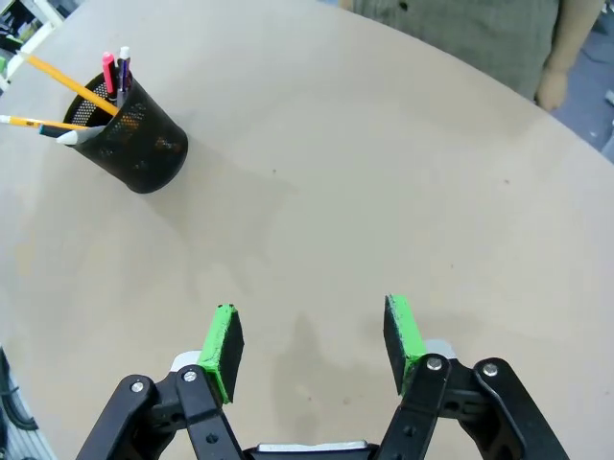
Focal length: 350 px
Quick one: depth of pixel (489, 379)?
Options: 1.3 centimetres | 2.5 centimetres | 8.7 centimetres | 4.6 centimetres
8.7 centimetres
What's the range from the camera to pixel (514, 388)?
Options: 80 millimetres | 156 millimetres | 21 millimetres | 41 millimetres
80 millimetres
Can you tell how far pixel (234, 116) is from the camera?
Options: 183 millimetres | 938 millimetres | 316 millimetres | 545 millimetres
316 millimetres
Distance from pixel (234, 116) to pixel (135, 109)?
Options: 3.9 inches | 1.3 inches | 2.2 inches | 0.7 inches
3.9 inches
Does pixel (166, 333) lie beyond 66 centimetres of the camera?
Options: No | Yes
No
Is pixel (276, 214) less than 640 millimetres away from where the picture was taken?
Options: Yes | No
Yes
